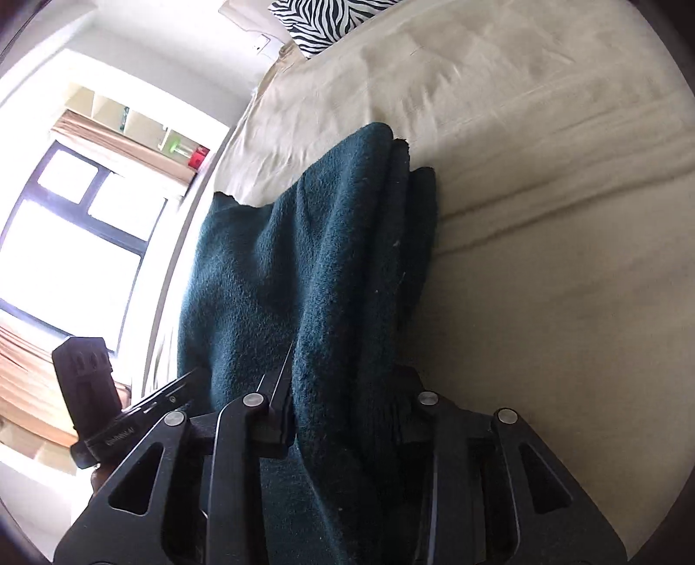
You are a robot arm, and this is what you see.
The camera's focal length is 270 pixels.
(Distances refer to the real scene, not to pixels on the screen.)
Point <542, 433> and point <332, 353> sit about 0.08 metres from each other.
Point <142, 208> and point <504, 245> sit about 2.59 metres from each other.
Point <125, 313> and point <137, 301> sit about 0.17 metres from each other.
Seen from the camera, point <125, 313> lies at a depth of 1.64 metres.
Point <137, 301> appears at a camera distance of 1.67 metres.
The camera is separated from point <332, 353> by 0.08 metres.
